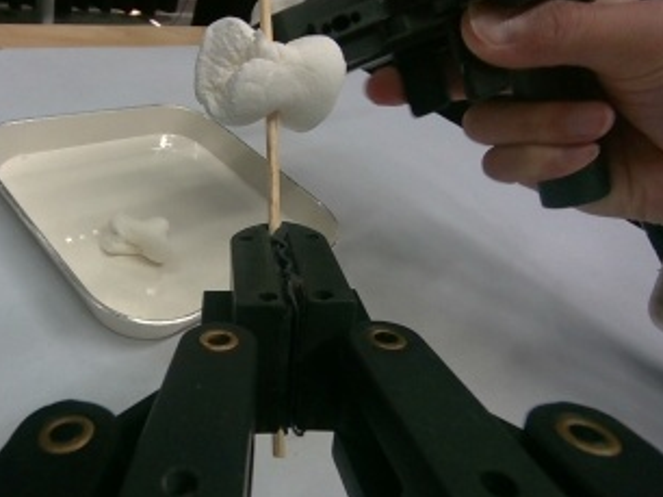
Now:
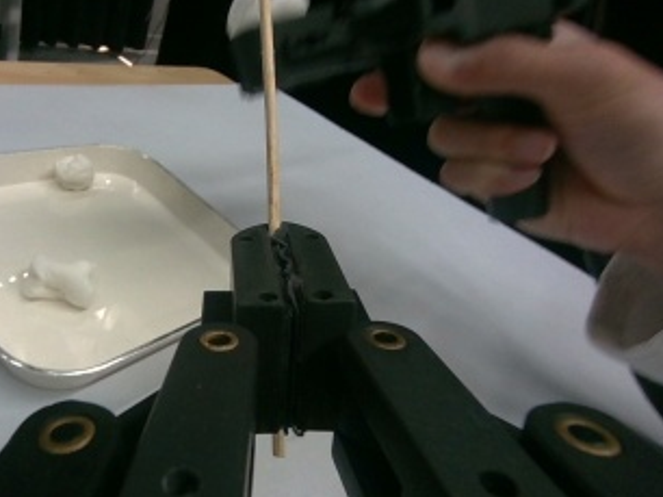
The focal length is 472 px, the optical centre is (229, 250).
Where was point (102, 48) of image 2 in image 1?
[134, 12]
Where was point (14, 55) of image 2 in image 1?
[49, 20]
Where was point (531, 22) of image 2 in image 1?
moved
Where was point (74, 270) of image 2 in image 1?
[152, 227]
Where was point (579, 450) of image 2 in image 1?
on the gripper
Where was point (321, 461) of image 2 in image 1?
hidden
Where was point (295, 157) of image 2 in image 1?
[349, 119]
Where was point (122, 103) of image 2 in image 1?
[176, 65]
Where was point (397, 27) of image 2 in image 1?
moved
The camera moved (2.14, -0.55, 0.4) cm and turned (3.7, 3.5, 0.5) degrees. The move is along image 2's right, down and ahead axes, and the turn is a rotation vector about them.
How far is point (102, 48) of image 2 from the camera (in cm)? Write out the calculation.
Match in image 1: (134, 12)
Lens distortion: small
Without the rotation = (134, 12) rotated by (-3.7, -3.5, -0.5) degrees = (105, 47)
Shift in x = 105 - 102 = 3 px, too small to triangulate
Depth by eye ≈ 240.1 cm
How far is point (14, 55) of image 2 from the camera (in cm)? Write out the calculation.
Match in image 1: (49, 20)
Lens distortion: small
Without the rotation = (49, 20) rotated by (-3.7, -3.5, -0.5) degrees = (19, 53)
Shift in x = 19 - 14 = 5 px, too small to triangulate
Depth by eye ≈ 162.1 cm
